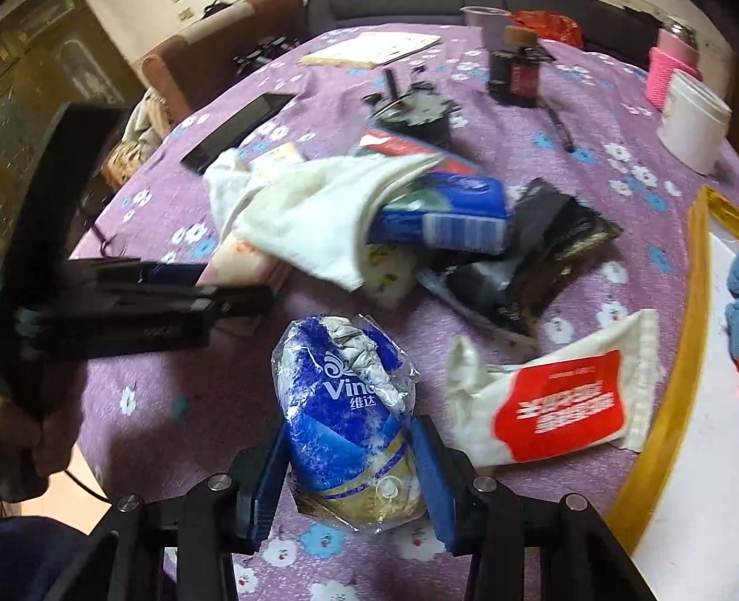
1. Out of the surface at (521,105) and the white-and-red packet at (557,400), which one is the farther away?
The surface at (521,105).
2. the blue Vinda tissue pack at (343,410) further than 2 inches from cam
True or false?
True.
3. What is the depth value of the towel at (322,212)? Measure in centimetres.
15.4 centimetres.
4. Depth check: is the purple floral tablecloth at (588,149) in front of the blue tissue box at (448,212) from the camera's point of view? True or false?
False.
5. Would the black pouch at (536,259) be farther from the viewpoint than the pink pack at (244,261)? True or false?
False.
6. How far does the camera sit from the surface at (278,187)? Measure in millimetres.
182 millimetres.
